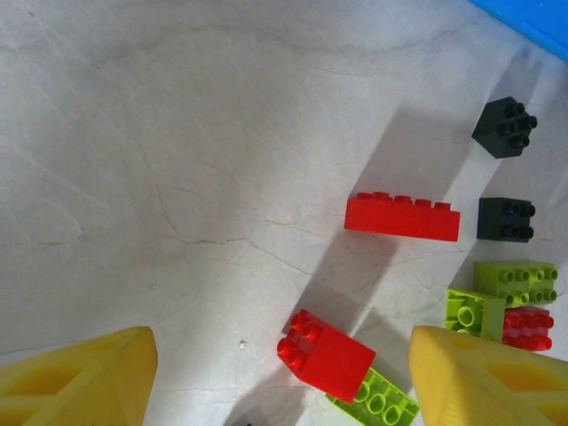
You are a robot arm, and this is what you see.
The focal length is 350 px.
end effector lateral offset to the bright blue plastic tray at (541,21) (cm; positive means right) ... +17.9
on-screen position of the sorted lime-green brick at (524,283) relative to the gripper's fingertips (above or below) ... above
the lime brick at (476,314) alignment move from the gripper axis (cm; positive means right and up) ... [+13.3, -9.2]
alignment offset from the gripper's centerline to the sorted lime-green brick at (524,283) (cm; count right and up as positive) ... [+18.2, -8.6]
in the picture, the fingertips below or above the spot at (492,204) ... below
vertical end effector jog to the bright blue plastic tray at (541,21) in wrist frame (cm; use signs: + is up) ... +8.7
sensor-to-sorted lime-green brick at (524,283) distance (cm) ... 25.6
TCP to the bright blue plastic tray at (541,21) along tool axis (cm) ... 20.1
